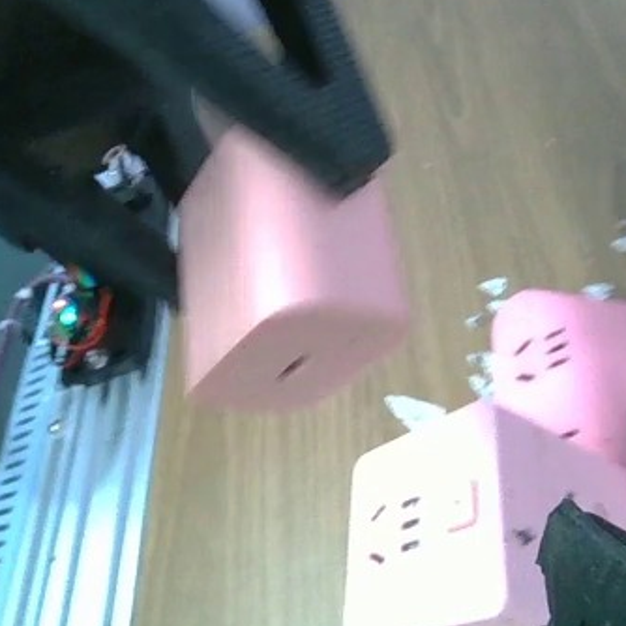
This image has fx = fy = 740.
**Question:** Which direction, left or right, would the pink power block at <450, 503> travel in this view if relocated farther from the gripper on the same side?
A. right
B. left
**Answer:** A

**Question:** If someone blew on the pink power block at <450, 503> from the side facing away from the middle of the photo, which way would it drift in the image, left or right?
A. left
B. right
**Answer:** A

